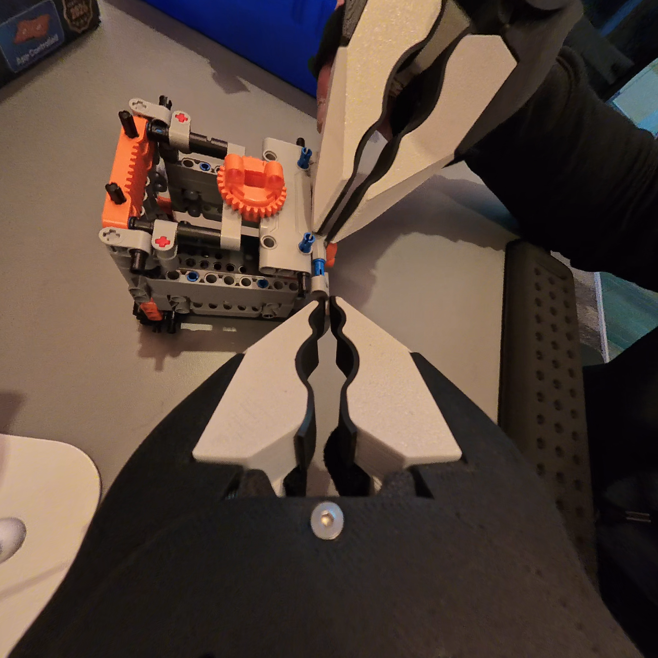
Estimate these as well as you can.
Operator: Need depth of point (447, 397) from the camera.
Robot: 7.9 cm
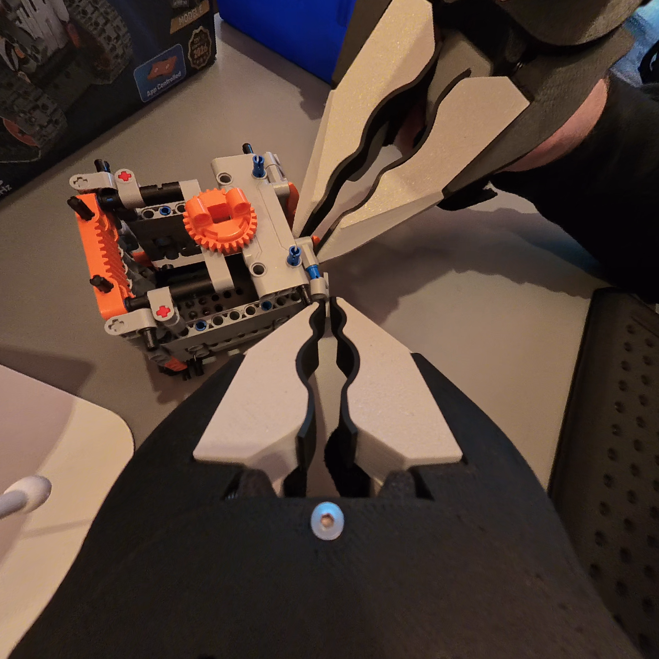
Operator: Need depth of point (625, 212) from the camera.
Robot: 22.3 cm
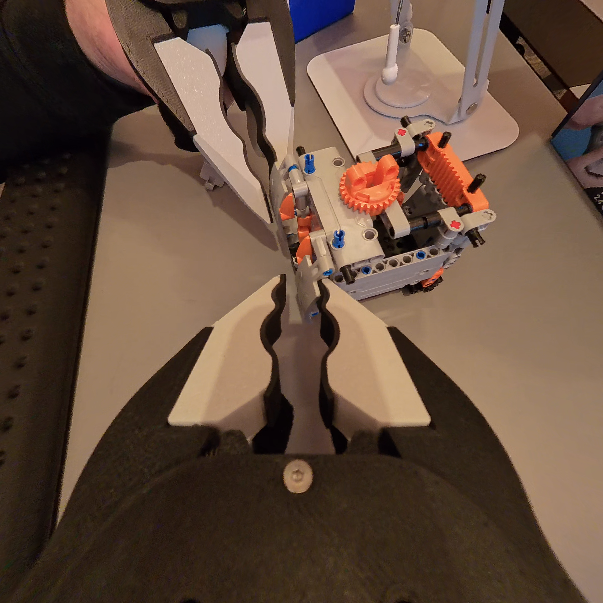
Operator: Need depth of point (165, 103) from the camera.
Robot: 13.4 cm
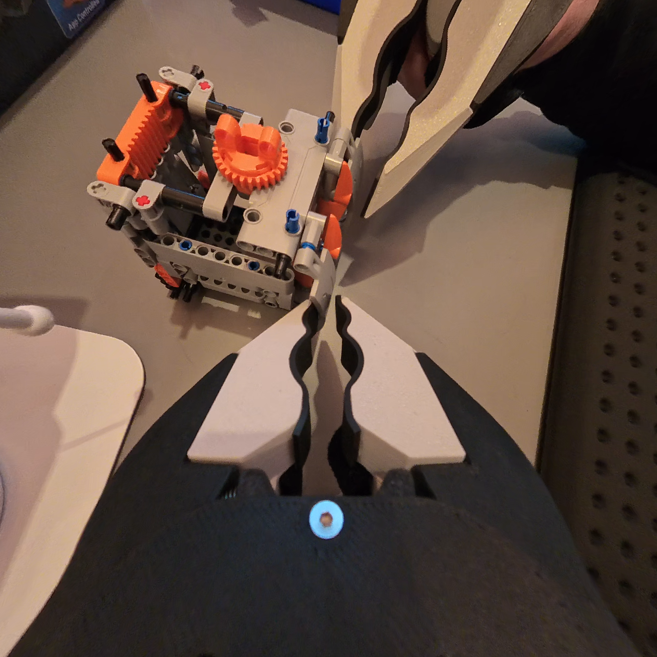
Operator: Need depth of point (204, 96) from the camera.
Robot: 12.1 cm
